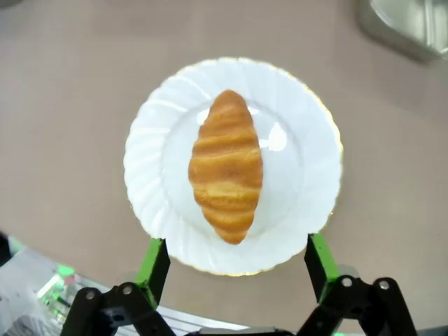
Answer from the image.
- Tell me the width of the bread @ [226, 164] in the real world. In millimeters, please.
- about 64 mm
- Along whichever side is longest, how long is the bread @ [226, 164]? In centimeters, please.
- about 12.6 cm
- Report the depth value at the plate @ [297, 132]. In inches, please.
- about 9.4 in
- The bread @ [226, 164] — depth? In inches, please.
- about 8.4 in
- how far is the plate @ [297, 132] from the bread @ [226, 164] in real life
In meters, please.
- about 0.081 m
